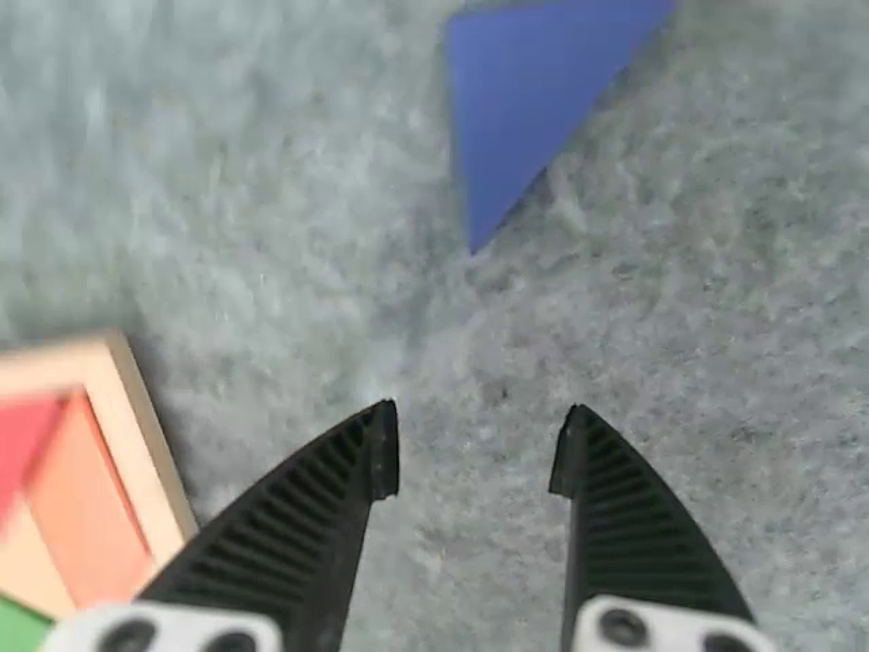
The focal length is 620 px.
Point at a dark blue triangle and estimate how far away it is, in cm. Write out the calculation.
Position in the image: (543, 94)
Edge pixels: (447, 25), (576, 129)
Size in pixels = sqrt((576 - 447)**2 + (129 - 25)**2) = 166 px
True size ~ 3.4 cm
Distance = focal length * true size / size in pixels = 620 * 3.4 / 166 = 12.7 cm
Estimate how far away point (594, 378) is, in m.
0.154
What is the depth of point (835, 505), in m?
0.163
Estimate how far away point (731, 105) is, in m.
0.133
